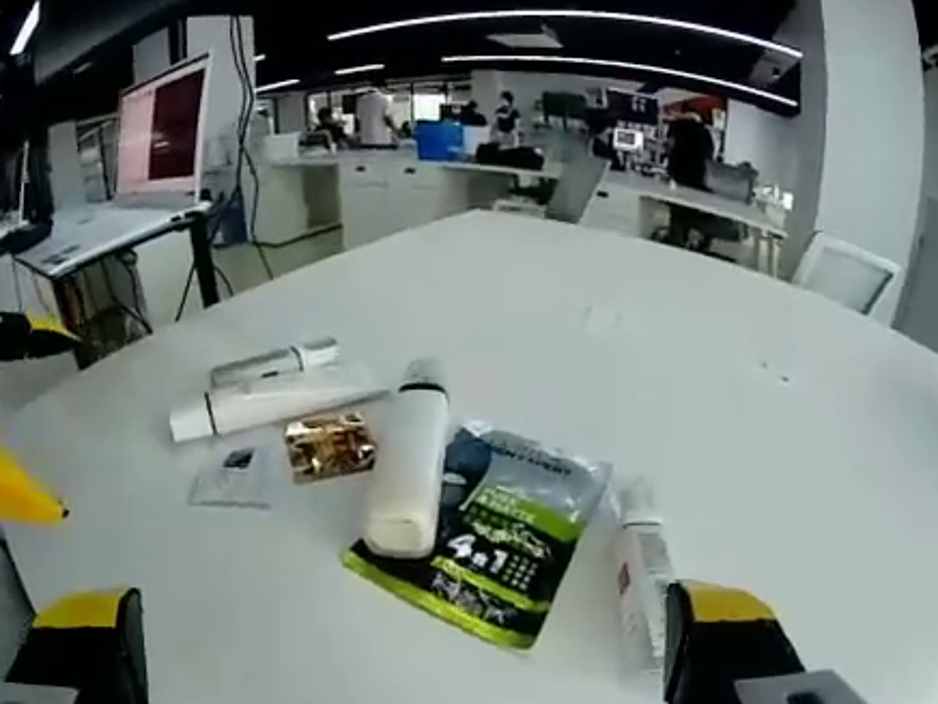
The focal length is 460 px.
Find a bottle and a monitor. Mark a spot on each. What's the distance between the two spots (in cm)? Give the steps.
Bottle: at (407, 470), depth ~ 25.6 cm
Monitor: at (164, 108), depth ~ 55.7 cm
Gap across the image ~ 63.4 cm
Depth gap = 55.7 - 25.6 = 30.1 cm
Straight-line distance = sqrt(gap across the image**2 + depth gap**2) = sqrt(63.4**2 + 30.1**2) = 70.2 cm
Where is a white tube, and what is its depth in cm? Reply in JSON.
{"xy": [231, 410], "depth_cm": 33.6}
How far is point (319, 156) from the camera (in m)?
3.252
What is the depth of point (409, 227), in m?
2.726
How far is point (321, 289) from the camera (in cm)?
62.4
